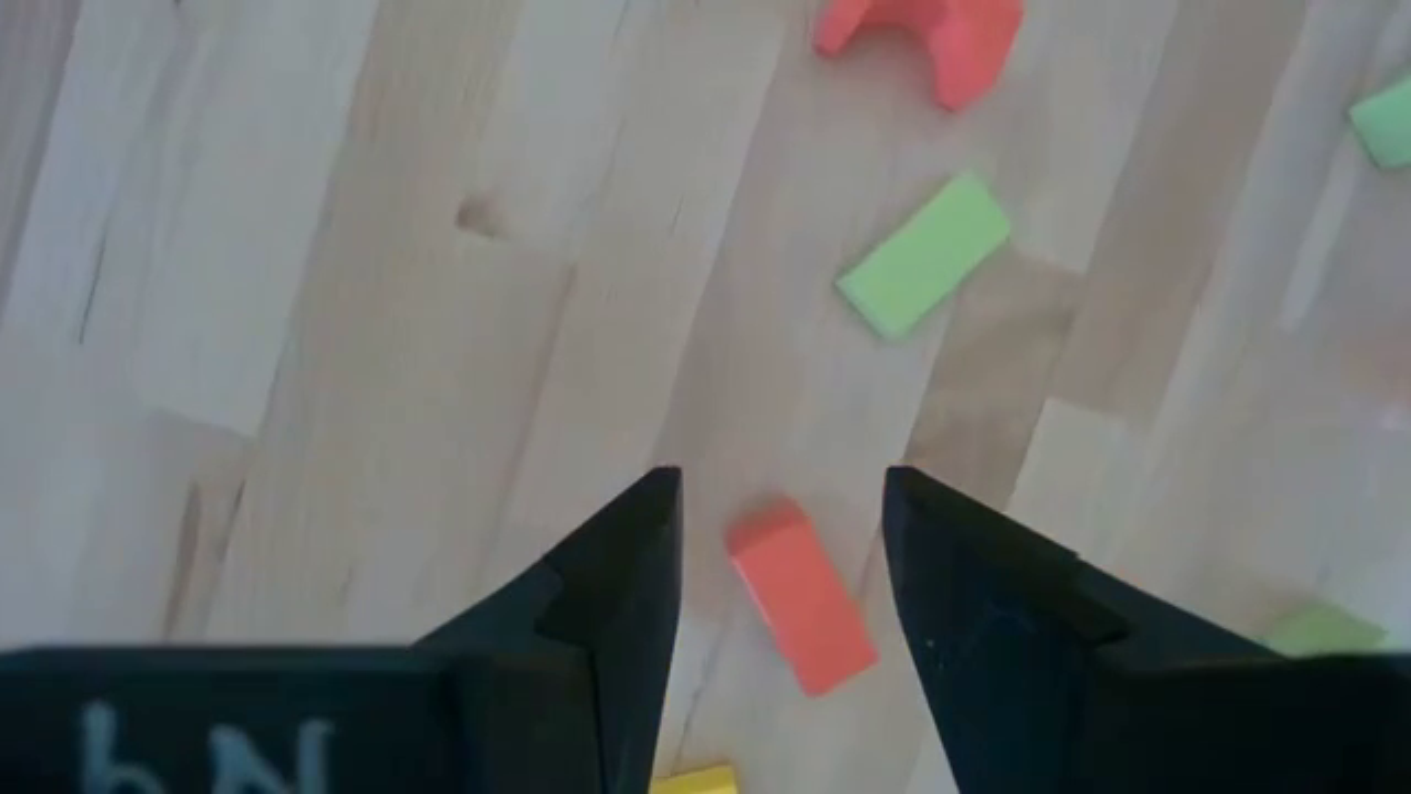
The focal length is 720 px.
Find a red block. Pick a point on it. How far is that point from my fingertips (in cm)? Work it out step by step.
Where the fingertips would meet: at (771, 516), depth ~ 10.9 cm
Red block: at (799, 596), depth ~ 25.1 cm
Forward = object depth - fingertip depth = 25.1 - 10.9 = 14.2 cm
Right of the fingertips ~ 2.4 cm
Down from the fingertips ~ 5.2 cm
Total distance = sqrt(forward**2 + right**2 + down**2) = sqrt(14.2**2 + 2.4**2 + 5.2**2) = 15.3 cm
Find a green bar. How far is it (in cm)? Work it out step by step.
Pixel: (922, 252)
Edge pixels: (862, 315), (993, 198)
Size in the image = sqrt((993 - 862)**2 + (315 - 198)**2) = 176 px
Physical size ~ 6.5 cm
Distance from the camera = focal length * physical size / size in the image = 720 * 6.5 / 176 = 26.6 cm
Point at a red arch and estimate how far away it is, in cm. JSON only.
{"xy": [927, 34], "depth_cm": 25.6}
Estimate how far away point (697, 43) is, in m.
0.26
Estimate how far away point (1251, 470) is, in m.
0.29
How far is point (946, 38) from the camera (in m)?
0.25
